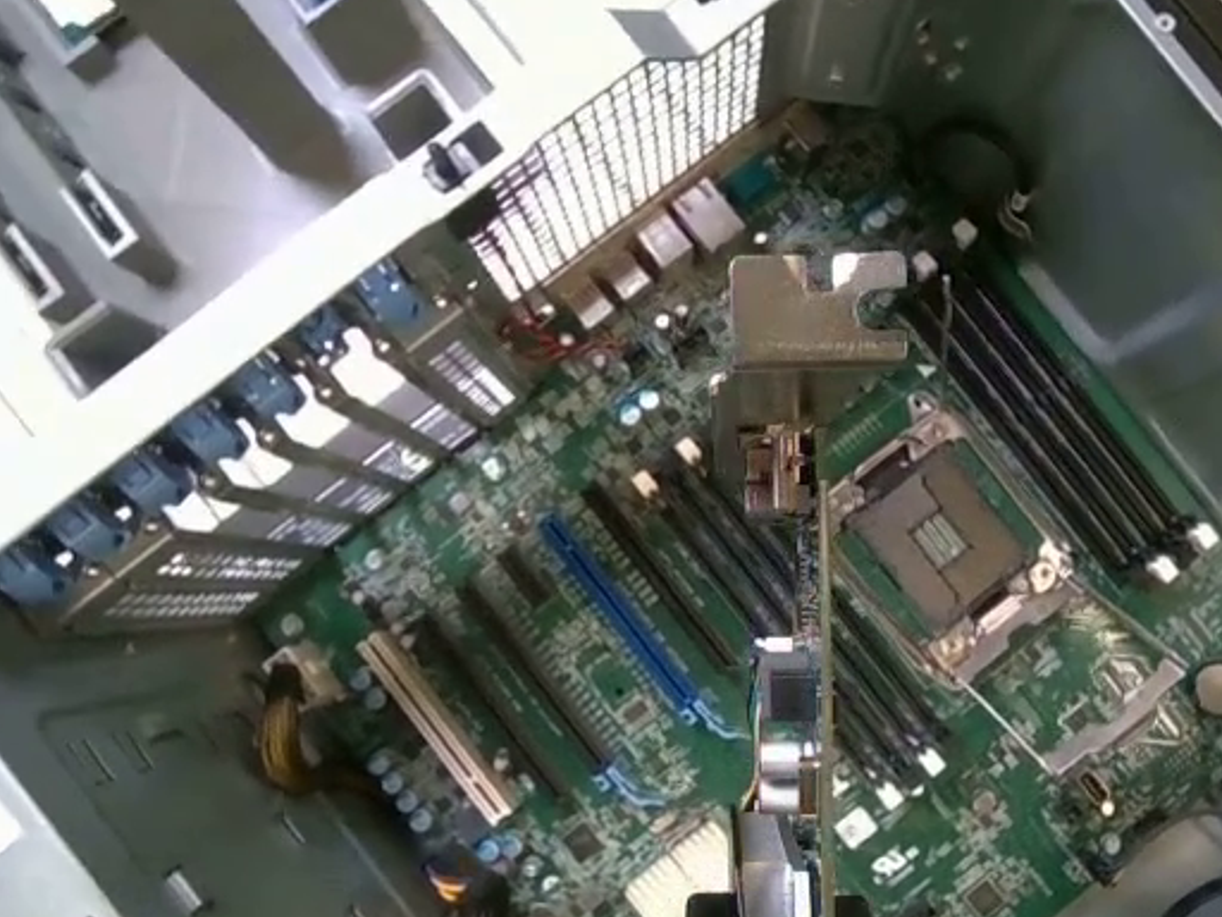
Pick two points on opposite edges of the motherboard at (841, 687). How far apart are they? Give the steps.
Real size ~ 29.0 cm
Edge pixels: (545, 370), (1055, 916)
Size in pixels = sqrt((1055 - 545)**2 + (916 - 370)**2) = 747 px
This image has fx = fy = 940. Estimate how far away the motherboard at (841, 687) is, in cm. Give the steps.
Depth = focal length * real size / size in pixels = 940 * 29.0 / 747 = 36.5 cm
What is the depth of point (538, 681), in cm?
35.7
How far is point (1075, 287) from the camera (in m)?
0.353
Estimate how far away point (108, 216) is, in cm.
36.7
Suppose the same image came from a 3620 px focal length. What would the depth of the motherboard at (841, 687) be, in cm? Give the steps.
Depth = focal length * real size / size in pixels = 3620 * 29.0 / 747 = 140.5 cm
